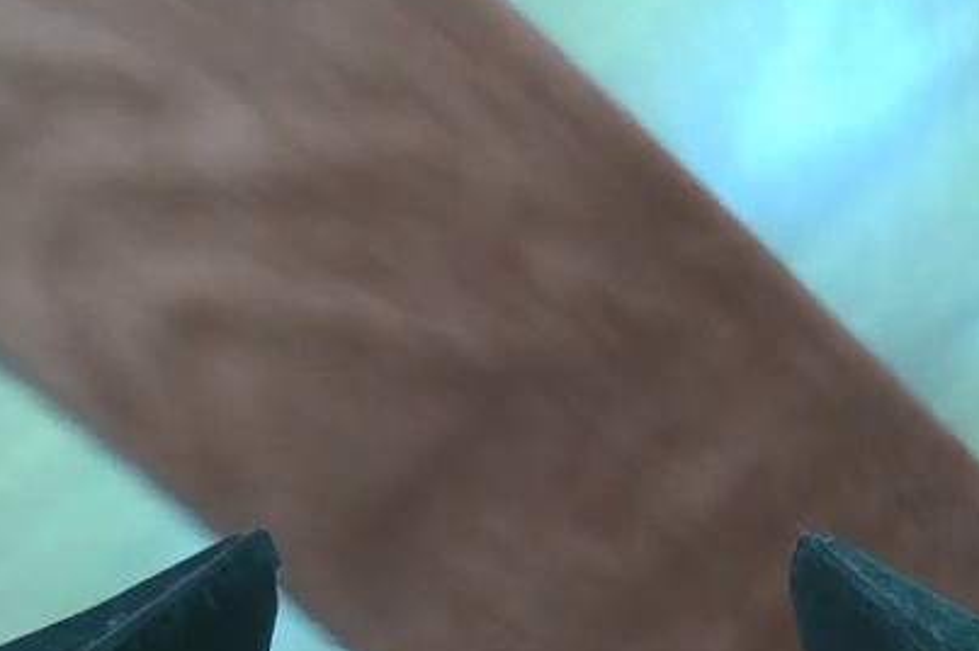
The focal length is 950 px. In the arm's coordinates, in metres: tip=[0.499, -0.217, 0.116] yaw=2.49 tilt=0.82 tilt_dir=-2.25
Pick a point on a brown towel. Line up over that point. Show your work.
Brown towel: pixel (178, 117)
Going straight down, the gripper lands at: (537, 485)
Gap right in the image ≈ -0.087 m
Gap up in the image ≈ 0.092 m
Image right, in the arm's axes = (cos(yaw), sin(yaw)) = (cos(2.49), sin(2.49)) = (-0.795, 0.606)
Image up, in the arm's axes = (-sin(yaw), cos(yaw)) = (-0.606, -0.795)
Move = gap right × image right + gap up × image up = -0.087 × (-0.795, 0.606) + 0.092 × (-0.606, -0.795) = (0.013, -0.126) m
New position = tip + move = (0.499, -0.217) + (0.013, -0.126) = (0.512, -0.343) m
Distance to move = √(0.013² + (-0.126)²) = 0.127 m
Lined up already (within 0.02 m)? 0.127 ≥ 0.02, so no
